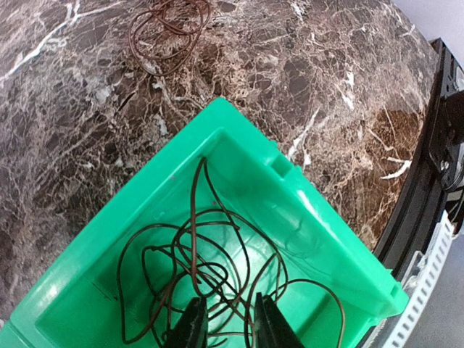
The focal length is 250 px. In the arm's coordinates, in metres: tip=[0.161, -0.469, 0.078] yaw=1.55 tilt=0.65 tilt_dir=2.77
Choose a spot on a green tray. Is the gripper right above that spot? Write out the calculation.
Green tray: pixel (258, 170)
Spot straight below the gripper: (208, 278)
Offset right in the image ≈ 0.008 m
Offset up in the image ≈ 0.055 m
Image right, in the arm's axes = (cos(yaw), sin(yaw)) = (cos(1.55), sin(1.55)) = (0.021, 1.000)
Image up, in the arm's axes = (-sin(yaw), cos(yaw)) = (-1.000, 0.021)
Move = offset right · image right + offset up · image up = 0.008 · (0.021, 1.000) + 0.055 · (-1.000, 0.021) = (-0.055, 0.009) m
New position = tip + move = (0.161, -0.469) + (-0.055, 0.009) = (0.106, -0.460) m
Length of the move = √((-0.055)² + 0.009²) = 0.056 m
Lined up (within 0.02 m)? 0.056 ≥ 0.02, so no
